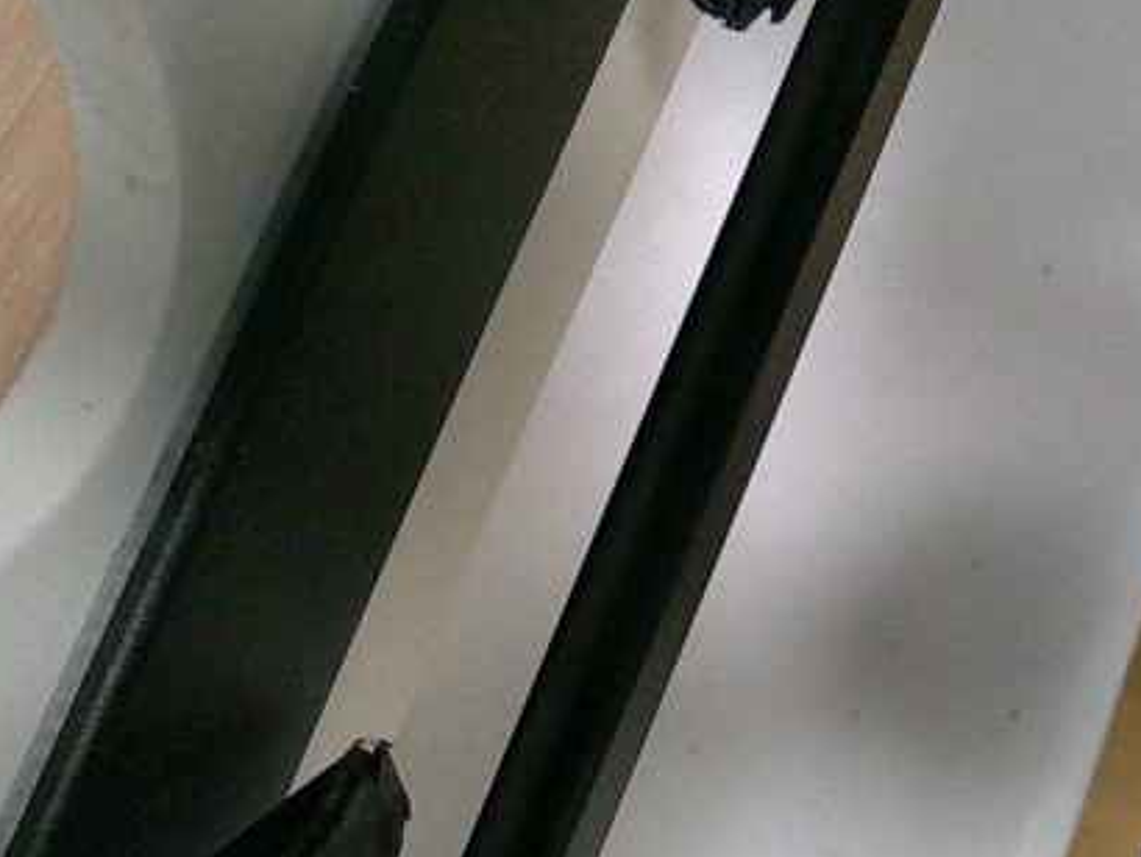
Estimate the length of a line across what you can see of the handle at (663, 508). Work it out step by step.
Physical span ≈ 1.0 cm
Endpoints: (615, 489), (726, 533)
Span in the image = √((726 - 615)² + (533 - 489)²) = 119 px
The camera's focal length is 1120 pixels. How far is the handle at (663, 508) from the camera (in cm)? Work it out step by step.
Distance = focal length × physical span / span in the image = 1120 × 1.0 / 119 = 9.4 cm
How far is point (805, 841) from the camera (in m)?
0.242
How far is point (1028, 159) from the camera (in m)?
0.257
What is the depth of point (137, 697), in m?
0.082
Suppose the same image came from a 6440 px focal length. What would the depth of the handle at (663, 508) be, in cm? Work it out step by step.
Distance = focal length × physical span / span in the image = 6440 × 1.0 / 119 = 54.1 cm
